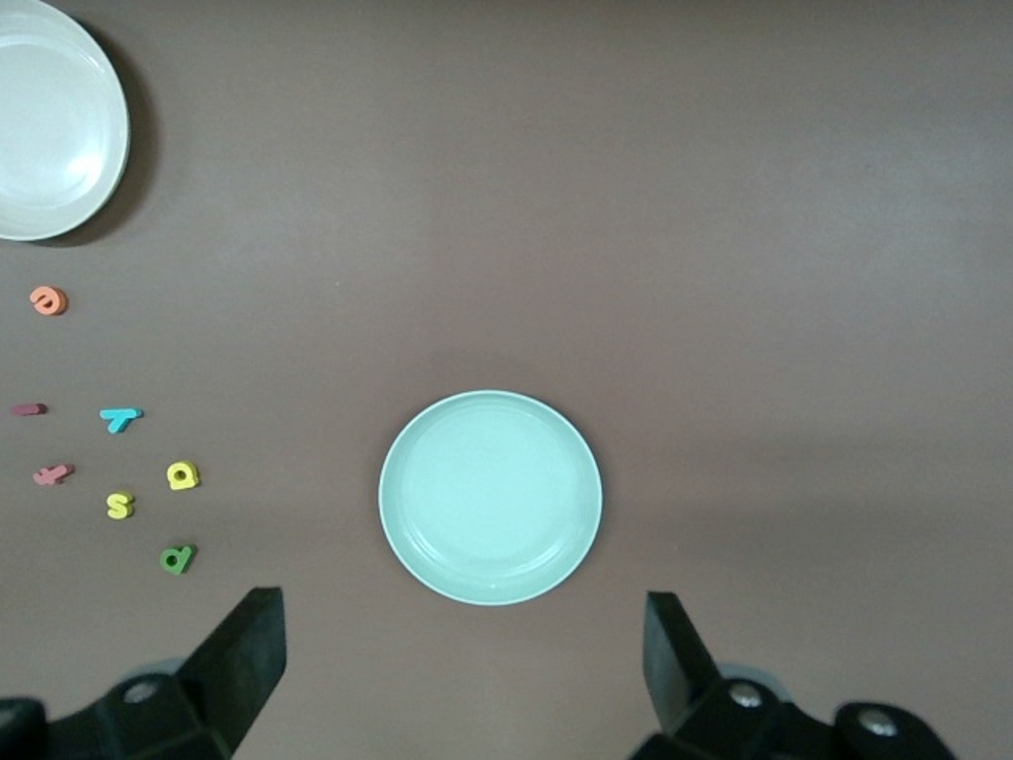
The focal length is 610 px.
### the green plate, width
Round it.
Roughly 20 cm.

